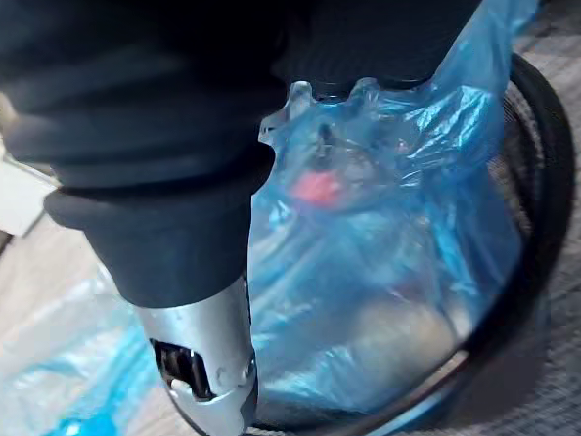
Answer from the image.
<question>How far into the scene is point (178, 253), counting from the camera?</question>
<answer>6.3 centimetres.</answer>
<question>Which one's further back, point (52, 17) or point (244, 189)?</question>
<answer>Point (244, 189).</answer>
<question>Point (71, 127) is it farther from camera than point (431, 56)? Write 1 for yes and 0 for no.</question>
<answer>0</answer>
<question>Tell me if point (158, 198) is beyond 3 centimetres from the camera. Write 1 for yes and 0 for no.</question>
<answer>1</answer>
